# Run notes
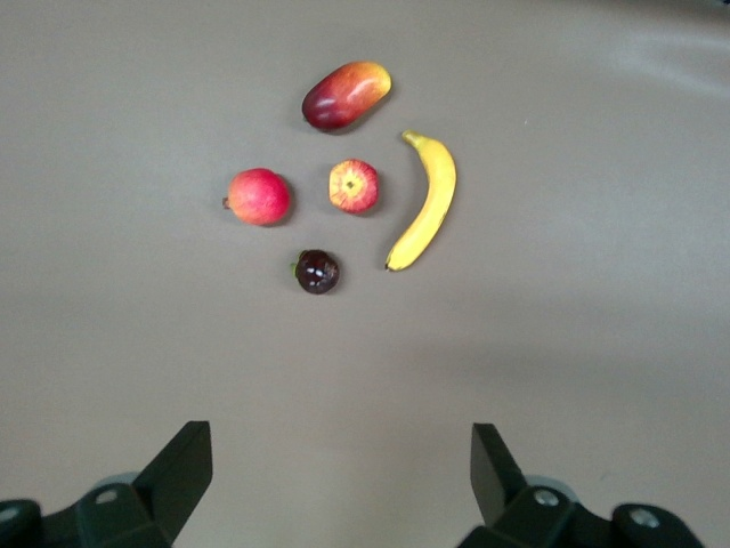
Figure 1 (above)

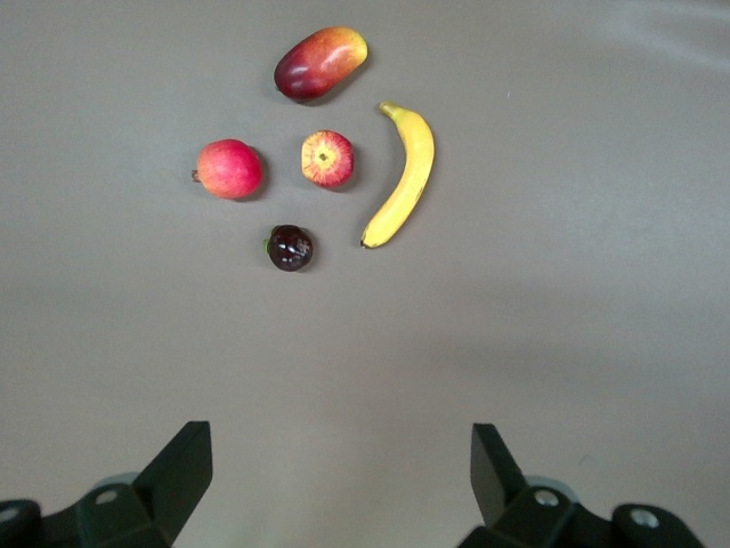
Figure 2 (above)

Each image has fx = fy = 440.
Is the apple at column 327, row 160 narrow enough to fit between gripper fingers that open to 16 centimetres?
Yes
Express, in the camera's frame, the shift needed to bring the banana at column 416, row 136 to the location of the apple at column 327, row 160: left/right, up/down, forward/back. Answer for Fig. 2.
11.1 centimetres left, 3.6 centimetres down, 2.0 centimetres back
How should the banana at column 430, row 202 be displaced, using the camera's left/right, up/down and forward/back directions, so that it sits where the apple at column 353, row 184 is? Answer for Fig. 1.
10.2 centimetres left, 1.9 centimetres up, 2.5 centimetres back
